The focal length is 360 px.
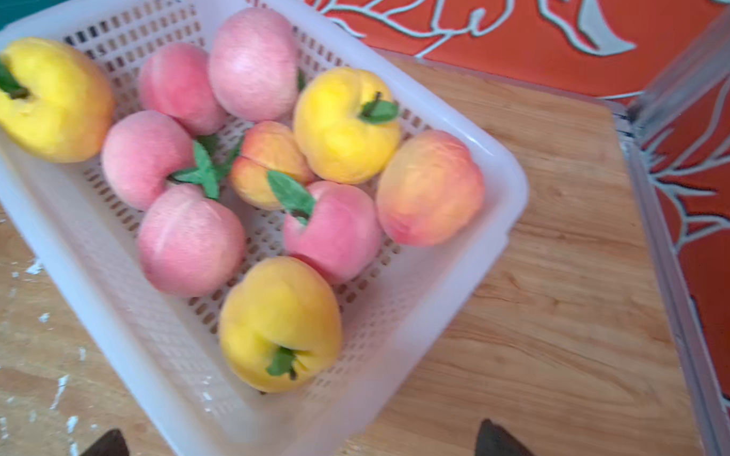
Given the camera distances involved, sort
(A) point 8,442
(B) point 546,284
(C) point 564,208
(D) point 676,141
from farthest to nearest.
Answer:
(D) point 676,141
(C) point 564,208
(B) point 546,284
(A) point 8,442

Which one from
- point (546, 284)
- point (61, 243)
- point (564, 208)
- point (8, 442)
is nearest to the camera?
point (61, 243)

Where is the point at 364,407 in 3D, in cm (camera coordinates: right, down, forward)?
(-0.2, 7.9, 16.9)

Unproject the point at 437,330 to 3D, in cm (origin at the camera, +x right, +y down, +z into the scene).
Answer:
(3.7, 5.2, 20.1)

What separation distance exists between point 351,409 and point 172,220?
0.527ft

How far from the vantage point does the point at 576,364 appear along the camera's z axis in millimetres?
330

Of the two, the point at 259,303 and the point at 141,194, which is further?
the point at 141,194

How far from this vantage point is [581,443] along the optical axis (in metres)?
0.298

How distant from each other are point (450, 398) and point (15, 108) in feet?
1.205

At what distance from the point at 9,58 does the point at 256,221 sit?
0.204m

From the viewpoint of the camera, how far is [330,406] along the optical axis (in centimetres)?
16.8

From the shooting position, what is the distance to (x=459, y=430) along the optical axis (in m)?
0.279

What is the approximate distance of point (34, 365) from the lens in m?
0.221

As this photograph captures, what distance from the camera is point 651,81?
21.12 inches

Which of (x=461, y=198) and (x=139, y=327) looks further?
(x=461, y=198)

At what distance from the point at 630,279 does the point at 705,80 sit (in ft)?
0.922

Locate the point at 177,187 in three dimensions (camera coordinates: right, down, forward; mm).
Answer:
(-138, -28, 245)

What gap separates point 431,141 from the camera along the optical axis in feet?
0.819

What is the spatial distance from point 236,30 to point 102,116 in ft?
0.388

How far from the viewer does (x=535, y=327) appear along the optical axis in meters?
0.338

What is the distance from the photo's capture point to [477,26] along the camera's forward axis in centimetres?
49.4

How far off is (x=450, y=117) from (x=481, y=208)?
0.070 m
